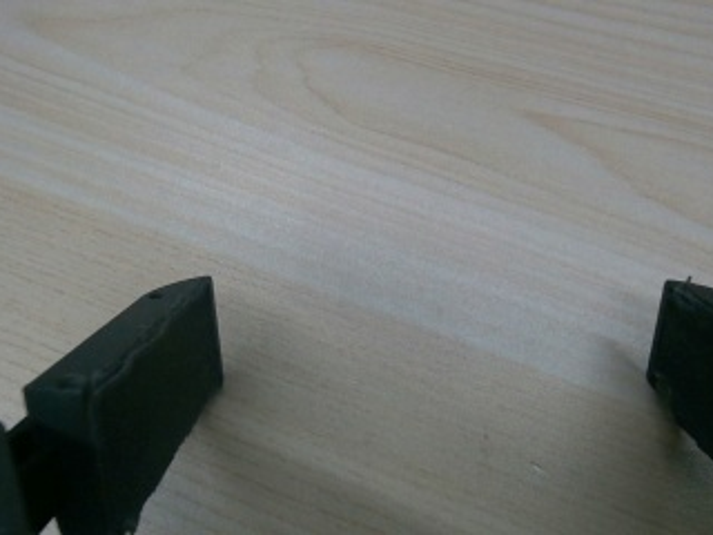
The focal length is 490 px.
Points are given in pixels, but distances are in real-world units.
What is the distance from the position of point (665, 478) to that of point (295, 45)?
0.481 ft

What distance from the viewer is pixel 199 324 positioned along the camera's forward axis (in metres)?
0.080

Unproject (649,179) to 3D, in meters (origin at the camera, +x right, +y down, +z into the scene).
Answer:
(0.075, -0.023, 0.119)

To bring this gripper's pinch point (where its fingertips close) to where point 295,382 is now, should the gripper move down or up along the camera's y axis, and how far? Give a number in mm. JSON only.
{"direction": "down", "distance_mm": 17}

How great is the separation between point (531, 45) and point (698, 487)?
0.124 metres

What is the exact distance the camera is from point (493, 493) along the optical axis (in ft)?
0.291

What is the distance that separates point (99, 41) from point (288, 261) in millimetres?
102

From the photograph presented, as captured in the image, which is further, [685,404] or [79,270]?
[79,270]

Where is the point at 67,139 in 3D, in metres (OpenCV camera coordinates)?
(-0.078, -0.035, 0.136)

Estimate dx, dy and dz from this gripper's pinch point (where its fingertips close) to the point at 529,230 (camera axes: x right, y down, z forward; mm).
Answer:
(25, -15, 3)

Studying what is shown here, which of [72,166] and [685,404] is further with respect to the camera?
[72,166]

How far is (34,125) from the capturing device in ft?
0.457

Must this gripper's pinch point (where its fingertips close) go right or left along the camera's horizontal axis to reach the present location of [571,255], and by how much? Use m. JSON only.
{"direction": "right", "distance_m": 0.034}

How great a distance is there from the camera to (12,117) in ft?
0.464

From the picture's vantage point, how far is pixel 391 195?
0.121 metres

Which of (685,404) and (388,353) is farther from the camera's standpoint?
(388,353)

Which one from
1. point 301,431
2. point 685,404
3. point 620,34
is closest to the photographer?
point 685,404

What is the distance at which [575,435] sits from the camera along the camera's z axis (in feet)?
0.303

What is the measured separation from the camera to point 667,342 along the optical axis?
0.079 metres

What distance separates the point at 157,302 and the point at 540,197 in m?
0.090

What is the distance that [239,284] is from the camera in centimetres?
11.2

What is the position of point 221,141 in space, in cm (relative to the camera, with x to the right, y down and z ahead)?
(-3.6, -3.4, 13.3)

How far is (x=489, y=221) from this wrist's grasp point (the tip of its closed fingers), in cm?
2.4

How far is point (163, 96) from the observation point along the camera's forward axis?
5.58 inches

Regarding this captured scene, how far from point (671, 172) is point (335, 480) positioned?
4.37 inches

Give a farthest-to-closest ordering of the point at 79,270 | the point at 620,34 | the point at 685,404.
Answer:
the point at 620,34 → the point at 79,270 → the point at 685,404
